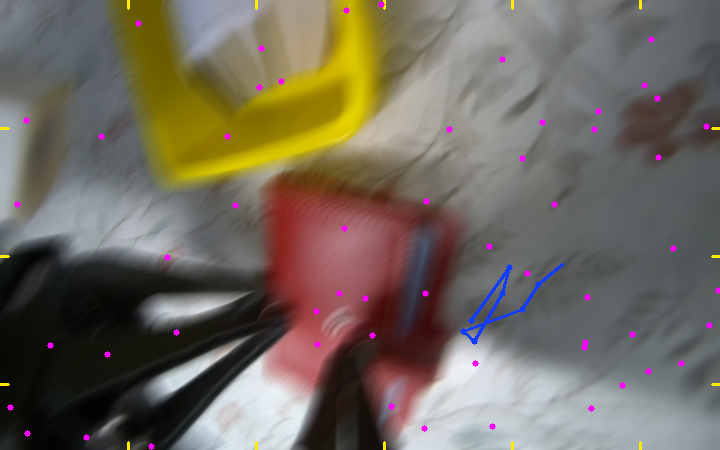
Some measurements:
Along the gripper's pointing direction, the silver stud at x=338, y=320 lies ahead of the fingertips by 2 cm.
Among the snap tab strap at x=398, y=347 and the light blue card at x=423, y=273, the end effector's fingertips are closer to the snap tab strap.
